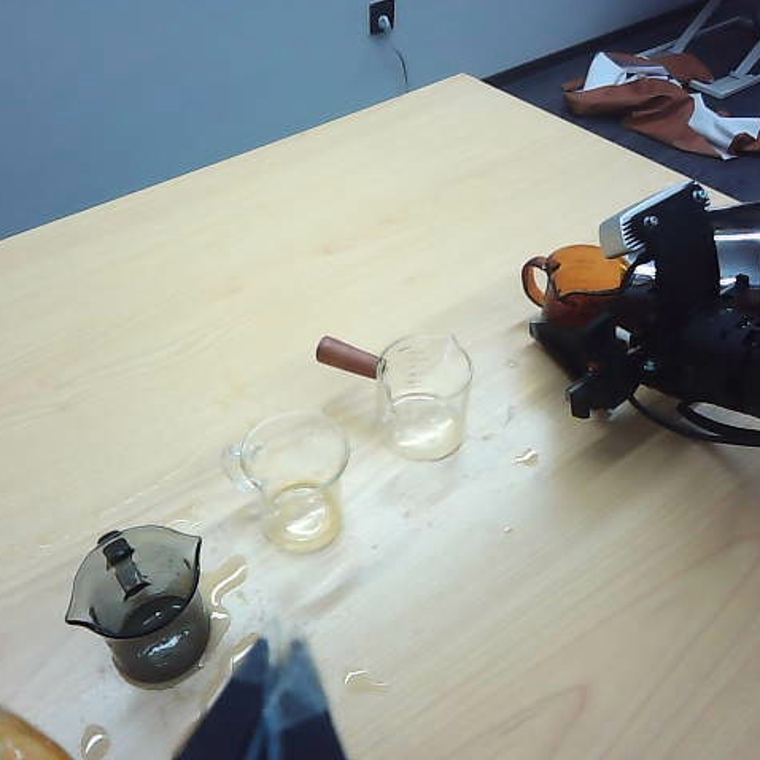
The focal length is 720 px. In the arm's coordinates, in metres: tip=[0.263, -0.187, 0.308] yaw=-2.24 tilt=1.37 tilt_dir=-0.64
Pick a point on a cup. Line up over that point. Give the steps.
Cup: pixel (291, 458)
Where the gripper would land: below the image
Offset right in the image ≈ -0.052 m
Offset up in the image ≈ 0.277 m
Image right, in the arm's axes = (cos(yaw), sin(yaw)) = (cos(-2.24), sin(-2.24)) = (-0.620, -0.784)
Image up, in the arm's axes = (-sin(yaw), cos(yaw)) = (0.784, -0.620)
Move = offset right × image right + offset up × image up = -0.052 × (-0.620, -0.784) + 0.277 × (0.784, -0.620) = (0.249, -0.131) m
Goal = tip + move = (0.263, -0.187) + (0.249, -0.131) = (0.512, -0.318) m
Length of the move = √(0.249² + (-0.131)²) = 0.281 m
Lined up already (within 0.02 m)? 0.281 ≥ 0.02, so no
